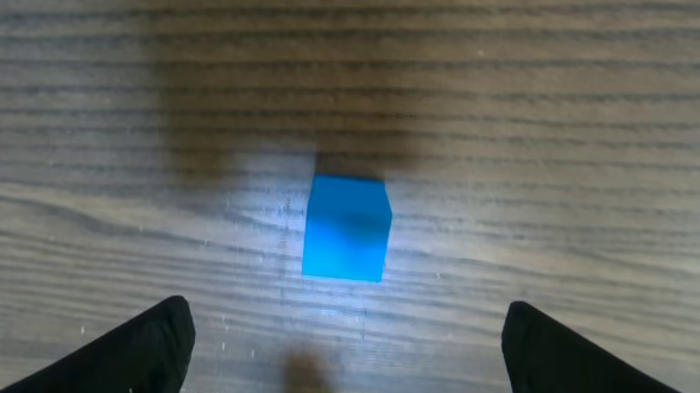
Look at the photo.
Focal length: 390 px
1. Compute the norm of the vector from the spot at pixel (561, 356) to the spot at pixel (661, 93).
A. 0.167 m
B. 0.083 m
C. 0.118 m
C.
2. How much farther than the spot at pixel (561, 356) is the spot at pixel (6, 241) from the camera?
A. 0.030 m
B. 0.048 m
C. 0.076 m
C.
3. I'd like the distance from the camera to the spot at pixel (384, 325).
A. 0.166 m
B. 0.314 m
A.
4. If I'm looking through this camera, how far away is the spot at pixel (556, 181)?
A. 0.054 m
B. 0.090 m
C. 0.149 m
C.
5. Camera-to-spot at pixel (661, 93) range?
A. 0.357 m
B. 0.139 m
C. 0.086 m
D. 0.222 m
B.
